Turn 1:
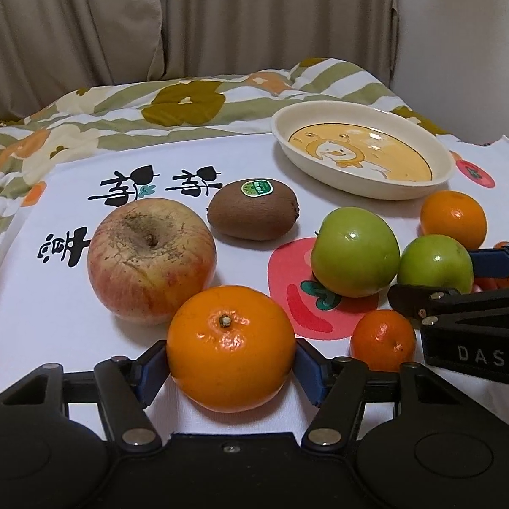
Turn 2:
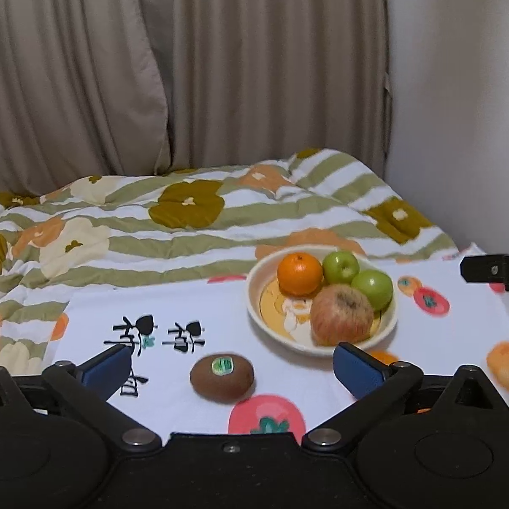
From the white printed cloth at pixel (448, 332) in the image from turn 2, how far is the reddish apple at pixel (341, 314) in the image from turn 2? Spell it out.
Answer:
Nineteen centimetres
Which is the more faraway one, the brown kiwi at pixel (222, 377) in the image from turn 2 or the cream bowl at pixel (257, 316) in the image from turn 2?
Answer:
The cream bowl
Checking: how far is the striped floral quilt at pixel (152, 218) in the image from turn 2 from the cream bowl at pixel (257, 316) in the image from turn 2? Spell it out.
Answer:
Seventy-three centimetres
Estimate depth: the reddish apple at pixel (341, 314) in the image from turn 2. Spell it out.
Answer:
Thirty-one centimetres
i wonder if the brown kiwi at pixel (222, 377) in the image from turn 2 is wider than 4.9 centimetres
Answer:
Yes
